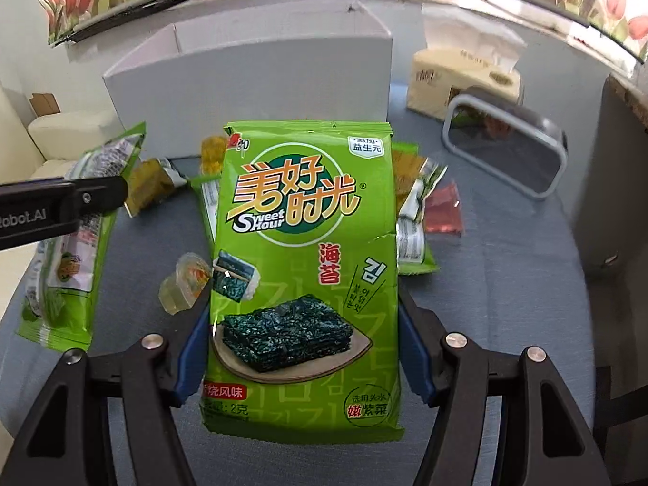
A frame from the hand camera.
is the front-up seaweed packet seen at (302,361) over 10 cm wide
no

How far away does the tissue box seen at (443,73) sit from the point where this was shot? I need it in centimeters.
27.6 cm

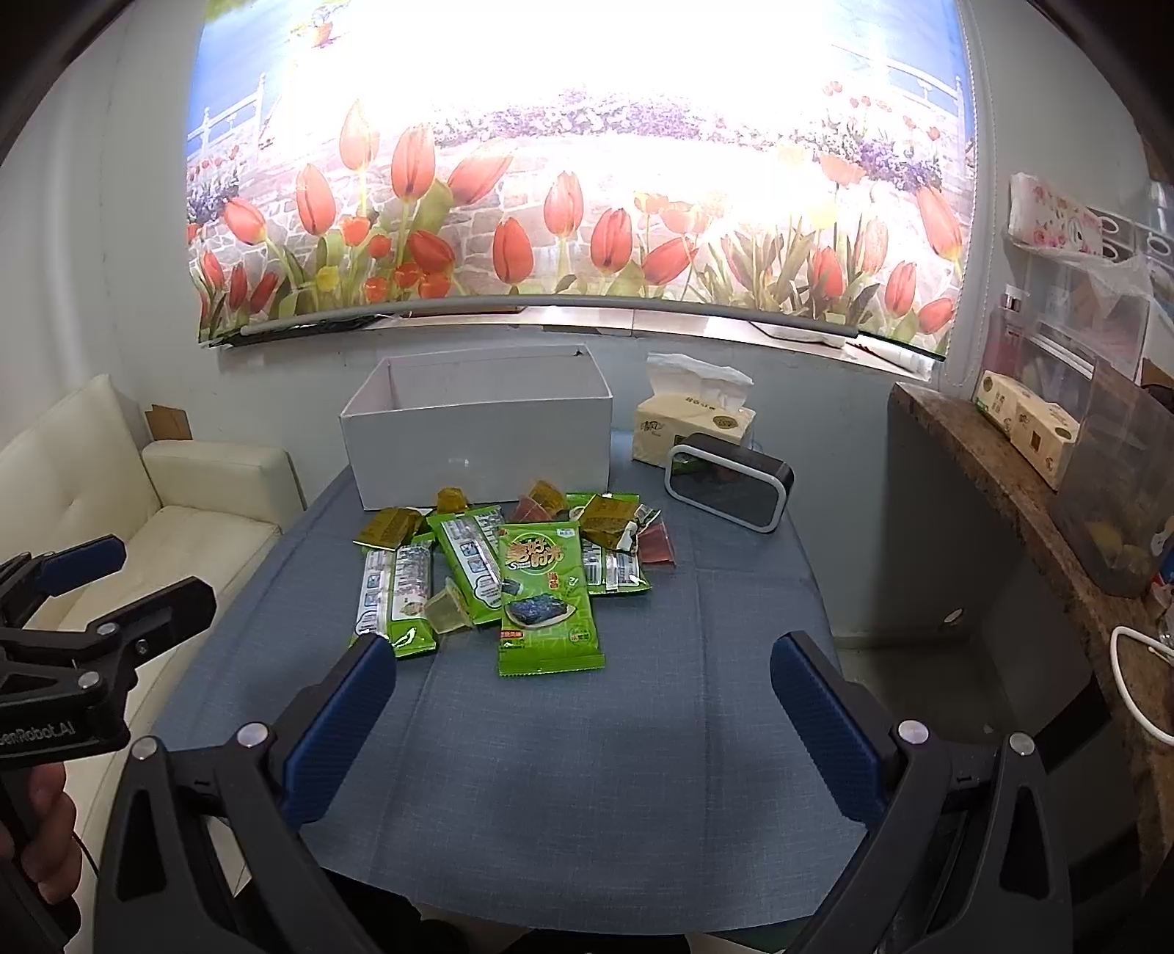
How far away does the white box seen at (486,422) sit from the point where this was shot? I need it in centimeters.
44.1 cm

